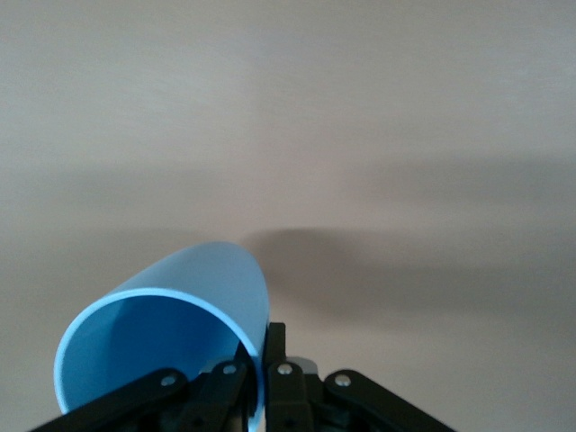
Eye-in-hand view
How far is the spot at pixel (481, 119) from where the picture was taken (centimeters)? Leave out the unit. 22.7
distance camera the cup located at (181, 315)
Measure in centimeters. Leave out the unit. 20.3
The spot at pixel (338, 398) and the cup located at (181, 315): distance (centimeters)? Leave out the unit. 12.8
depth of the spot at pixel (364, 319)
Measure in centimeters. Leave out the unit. 27.7
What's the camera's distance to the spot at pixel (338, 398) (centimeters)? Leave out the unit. 10.3
